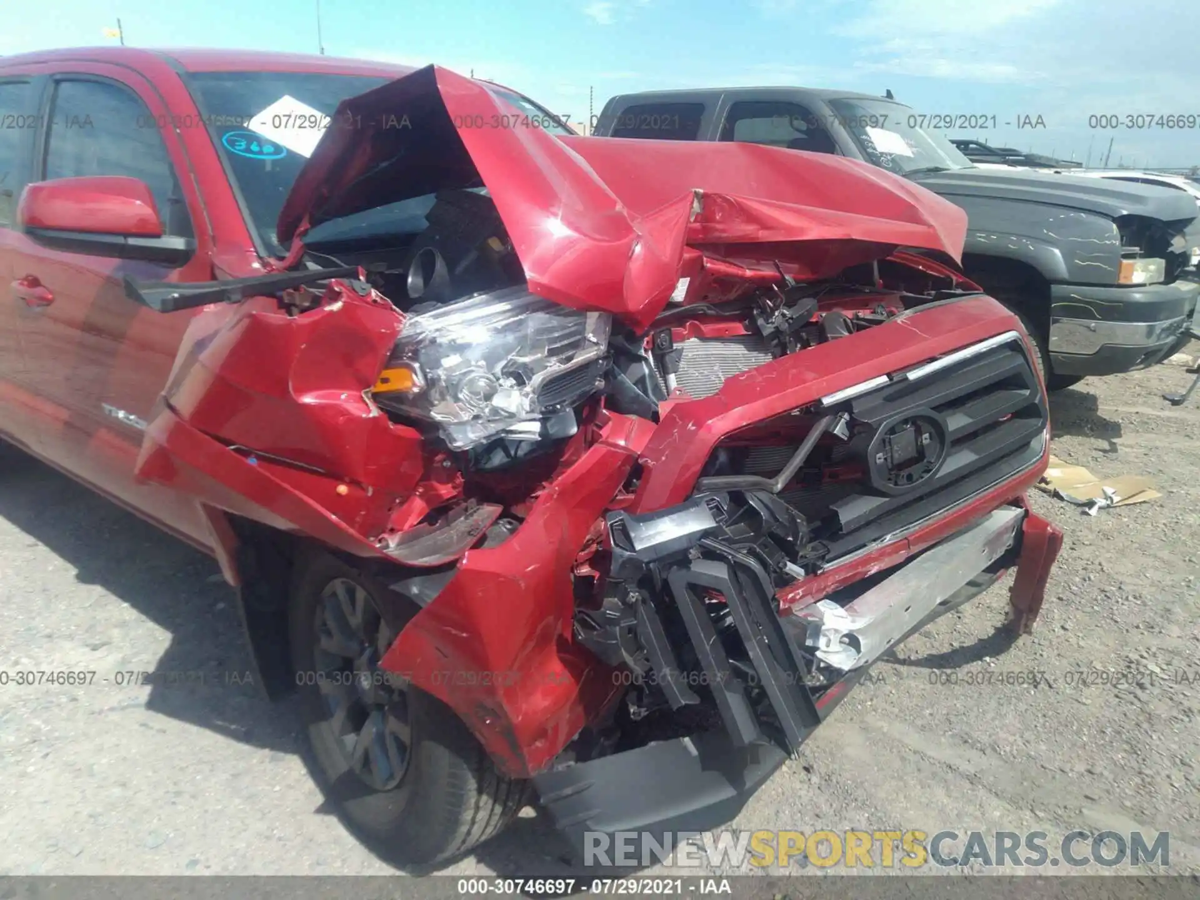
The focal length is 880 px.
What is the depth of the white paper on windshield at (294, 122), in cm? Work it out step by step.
Edges: (258, 112), (318, 142)
Actual size ≈ 22.2 cm
Apparent size = √((318 - 258)² + (142 - 112)²) = 67 px
Distance = focal length · actual size / apparent size = 880 · 22.2 / 67 = 291.6 cm
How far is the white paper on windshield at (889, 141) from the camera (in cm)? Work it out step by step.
Edges: (865, 128), (913, 156)
Actual size ≈ 37.2 cm
Apparent size = √((913 - 865)² + (156 - 128)²) = 56 px
Distance = focal length · actual size / apparent size = 880 · 37.2 / 56 = 584.6 cm
